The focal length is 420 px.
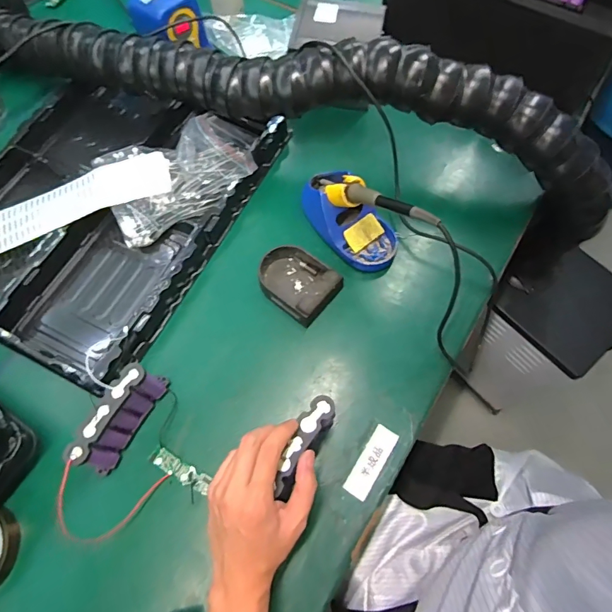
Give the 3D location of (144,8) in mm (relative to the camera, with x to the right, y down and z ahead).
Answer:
(-251, -462, 652)

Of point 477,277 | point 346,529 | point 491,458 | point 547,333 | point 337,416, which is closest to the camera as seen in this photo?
point 346,529

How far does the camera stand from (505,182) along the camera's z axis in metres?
0.646

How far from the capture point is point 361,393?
504 millimetres

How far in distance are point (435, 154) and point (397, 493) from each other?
51.7 cm

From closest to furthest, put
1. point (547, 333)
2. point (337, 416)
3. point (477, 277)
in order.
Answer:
point (337, 416) < point (477, 277) < point (547, 333)

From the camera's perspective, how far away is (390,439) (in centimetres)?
48.2

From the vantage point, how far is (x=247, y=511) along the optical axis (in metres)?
0.354

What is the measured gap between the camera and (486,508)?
55.4cm

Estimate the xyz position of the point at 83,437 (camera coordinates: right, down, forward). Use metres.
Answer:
(-0.222, 0.131, 0.418)

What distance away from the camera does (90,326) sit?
555 millimetres

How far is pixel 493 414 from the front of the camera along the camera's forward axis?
4.126 feet

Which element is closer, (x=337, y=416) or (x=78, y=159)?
(x=337, y=416)

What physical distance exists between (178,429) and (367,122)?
531 millimetres

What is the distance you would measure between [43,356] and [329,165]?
50.3cm

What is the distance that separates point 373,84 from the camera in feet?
1.682

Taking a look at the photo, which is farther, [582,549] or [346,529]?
[346,529]

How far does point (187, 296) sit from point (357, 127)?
1.247ft

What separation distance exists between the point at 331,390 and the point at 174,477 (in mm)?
203

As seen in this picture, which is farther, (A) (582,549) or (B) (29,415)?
(B) (29,415)

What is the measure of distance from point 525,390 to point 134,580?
3.744 feet

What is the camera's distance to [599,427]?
119.4cm

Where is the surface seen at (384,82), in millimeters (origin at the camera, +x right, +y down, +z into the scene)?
(95, -270, 508)
